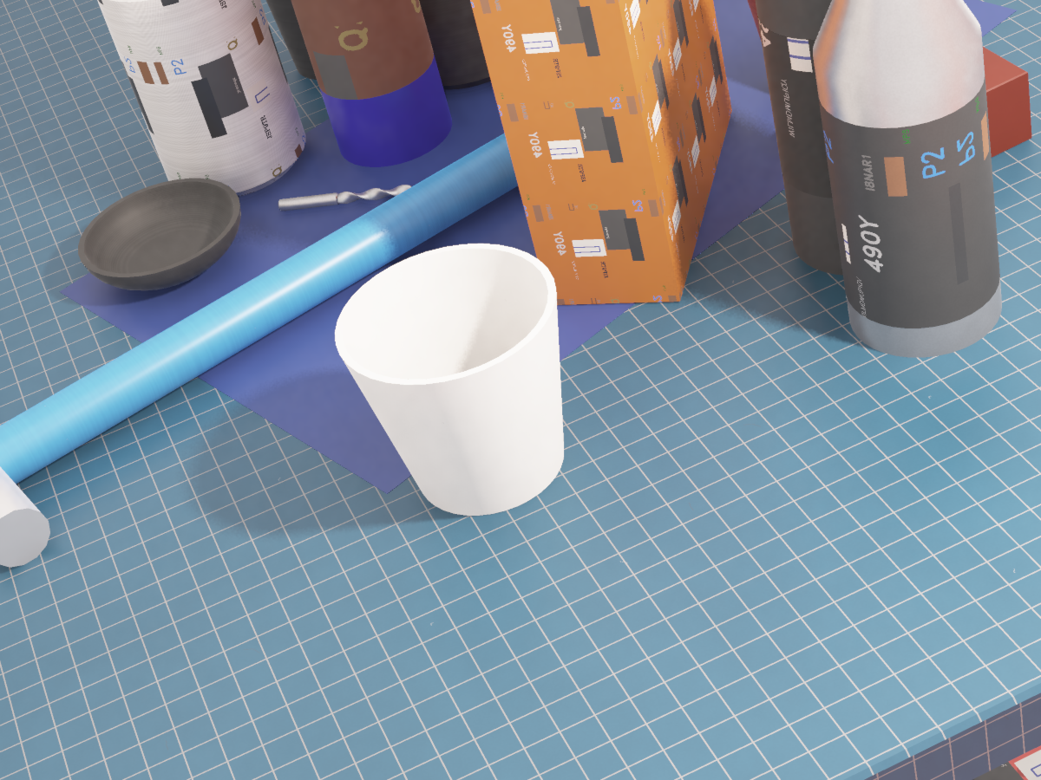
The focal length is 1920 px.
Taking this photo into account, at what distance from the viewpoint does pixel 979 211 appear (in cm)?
73.2

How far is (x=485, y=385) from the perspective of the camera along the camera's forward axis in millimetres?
696

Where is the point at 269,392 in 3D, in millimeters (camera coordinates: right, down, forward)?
(-110, 1, 841)

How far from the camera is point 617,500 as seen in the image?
2.425 feet

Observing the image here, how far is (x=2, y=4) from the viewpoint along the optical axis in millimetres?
1224

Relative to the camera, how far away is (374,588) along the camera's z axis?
731 millimetres

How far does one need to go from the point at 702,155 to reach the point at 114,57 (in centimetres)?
42.2

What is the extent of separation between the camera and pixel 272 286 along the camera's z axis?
862 millimetres

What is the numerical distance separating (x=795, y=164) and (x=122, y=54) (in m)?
0.34

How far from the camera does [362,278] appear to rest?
35.21 inches

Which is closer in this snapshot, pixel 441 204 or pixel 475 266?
pixel 475 266

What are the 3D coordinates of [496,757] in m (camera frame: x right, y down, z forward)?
(-0.008, 0.125, 0.653)

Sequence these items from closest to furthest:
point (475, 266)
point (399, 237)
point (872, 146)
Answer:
point (872, 146) → point (475, 266) → point (399, 237)

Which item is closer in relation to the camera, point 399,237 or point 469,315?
point 469,315

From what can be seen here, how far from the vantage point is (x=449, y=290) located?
0.76 meters

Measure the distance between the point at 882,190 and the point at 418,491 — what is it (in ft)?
0.71

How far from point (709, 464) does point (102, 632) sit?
0.799ft

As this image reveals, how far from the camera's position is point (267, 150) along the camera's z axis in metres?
0.96

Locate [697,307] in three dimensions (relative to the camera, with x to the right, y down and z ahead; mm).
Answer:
(76, -35, 822)

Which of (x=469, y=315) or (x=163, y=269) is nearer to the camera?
(x=469, y=315)

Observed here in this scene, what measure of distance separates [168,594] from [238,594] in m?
0.03

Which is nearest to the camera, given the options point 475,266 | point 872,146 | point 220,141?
point 872,146

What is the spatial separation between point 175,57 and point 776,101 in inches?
11.98
